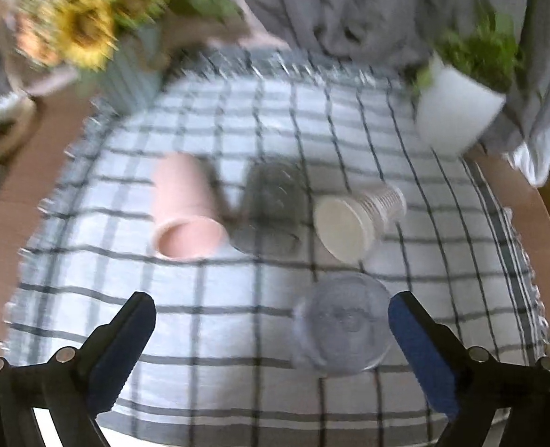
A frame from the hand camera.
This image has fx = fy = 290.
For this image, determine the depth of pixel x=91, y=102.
458 mm.
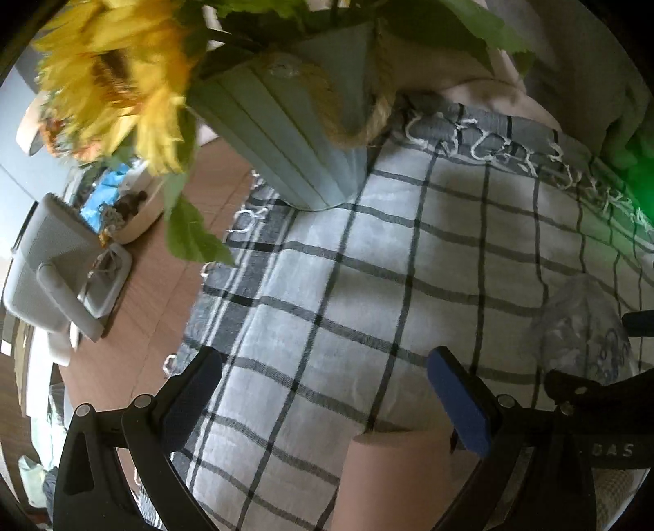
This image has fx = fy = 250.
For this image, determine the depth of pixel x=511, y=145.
179 mm.
